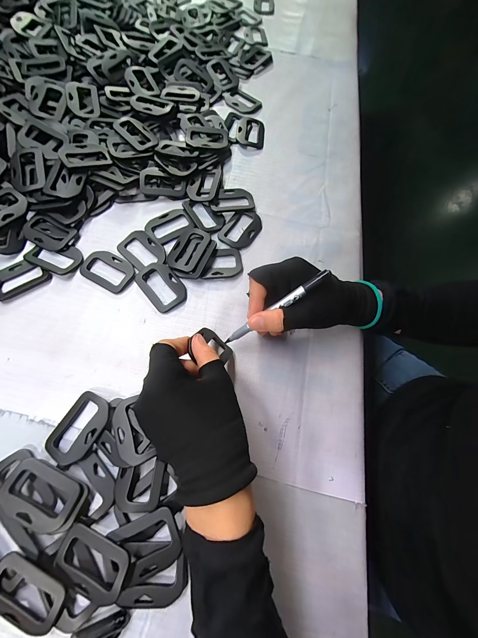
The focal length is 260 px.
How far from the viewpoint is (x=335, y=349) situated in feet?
0.935

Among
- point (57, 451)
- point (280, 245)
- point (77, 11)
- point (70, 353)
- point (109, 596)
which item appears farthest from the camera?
point (77, 11)

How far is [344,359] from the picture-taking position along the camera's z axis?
11.12 inches

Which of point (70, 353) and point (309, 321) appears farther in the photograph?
point (70, 353)

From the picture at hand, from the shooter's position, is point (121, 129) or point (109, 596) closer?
point (109, 596)

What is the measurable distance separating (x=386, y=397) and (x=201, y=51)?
0.659 metres

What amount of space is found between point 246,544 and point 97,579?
14.2 cm

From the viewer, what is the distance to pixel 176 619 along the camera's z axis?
0.659 feet

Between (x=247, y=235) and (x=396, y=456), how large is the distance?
1.074 ft

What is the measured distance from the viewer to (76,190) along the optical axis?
32.1 centimetres

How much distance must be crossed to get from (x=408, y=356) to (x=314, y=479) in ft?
1.098

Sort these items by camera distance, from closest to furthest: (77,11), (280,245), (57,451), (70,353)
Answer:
(57,451) < (70,353) < (280,245) < (77,11)

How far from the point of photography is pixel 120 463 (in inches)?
9.05

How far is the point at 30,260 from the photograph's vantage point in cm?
30.2

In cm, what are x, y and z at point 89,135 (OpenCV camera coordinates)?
(-20.4, -25.1, 35.2)

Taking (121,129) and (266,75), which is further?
(266,75)

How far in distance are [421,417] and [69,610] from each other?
15.49 inches

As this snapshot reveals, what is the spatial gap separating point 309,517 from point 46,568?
0.217 m

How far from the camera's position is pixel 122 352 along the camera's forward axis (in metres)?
0.277

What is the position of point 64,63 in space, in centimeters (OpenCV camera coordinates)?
(-25.8, -37.5, 37.9)

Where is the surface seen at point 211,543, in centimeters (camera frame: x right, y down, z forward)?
(-1.7, 13.7, 15.7)

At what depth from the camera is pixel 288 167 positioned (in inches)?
14.94

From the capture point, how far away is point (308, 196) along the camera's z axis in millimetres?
366
